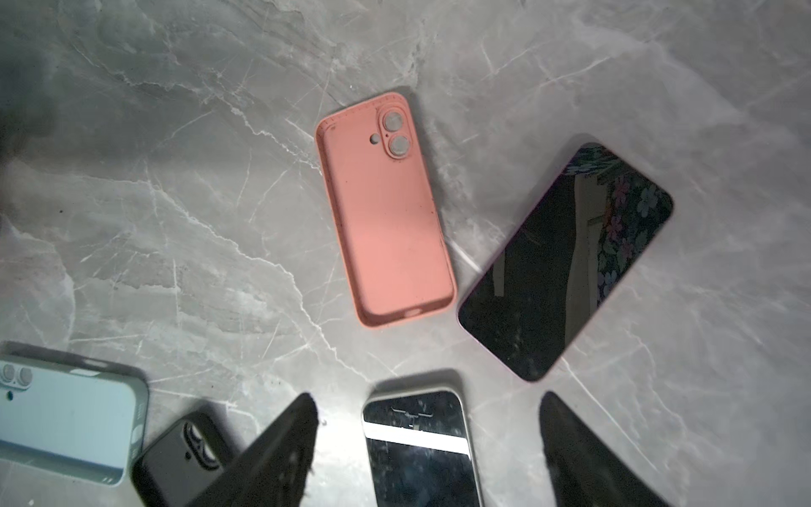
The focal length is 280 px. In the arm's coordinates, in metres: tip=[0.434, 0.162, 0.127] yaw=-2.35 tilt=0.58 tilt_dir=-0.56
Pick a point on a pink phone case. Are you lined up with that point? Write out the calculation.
Pink phone case: pixel (401, 279)
Going straight down, the gripper lands at: (440, 336)
Gap right in the picture ≈ -0.029 m
Gap up in the picture ≈ 0.038 m
Picture right, in the arm's axes = (cos(yaw), sin(yaw)) = (cos(-2.35), sin(-2.35)) = (-0.703, -0.711)
Picture up, in the arm's axes = (-sin(yaw), cos(yaw)) = (0.711, -0.703)
Move = gap right · picture right + gap up · picture up = -0.029 · (-0.703, -0.711) + 0.038 · (0.711, -0.703) = (0.047, -0.006) m
Target = tip + move = (0.434, 0.162) + (0.047, -0.006) = (0.481, 0.156) m
Distance to move = √(0.047² + (-0.006)²) = 0.047 m
Lined up (within 0.02 m)? 0.047 ≥ 0.02, so no
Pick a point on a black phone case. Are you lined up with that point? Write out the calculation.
Black phone case: pixel (175, 470)
Going straight down, the gripper lands at: (440, 336)
Gap right in the picture ≈ -0.205 m
Gap up in the picture ≈ -0.100 m
Picture right, in the arm's axes = (cos(yaw), sin(yaw)) = (cos(-2.35), sin(-2.35)) = (-0.703, -0.711)
Picture up, in the arm's axes = (-sin(yaw), cos(yaw)) = (0.711, -0.703)
Move = gap right · picture right + gap up · picture up = -0.205 · (-0.703, -0.711) + (-0.100) · (0.711, -0.703) = (0.073, 0.216) m
Target = tip + move = (0.434, 0.162) + (0.073, 0.216) = (0.507, 0.378) m
Distance to move = √(0.073² + 0.216²) = 0.228 m
Lined up (within 0.02 m)? 0.228 ≥ 0.02, so no
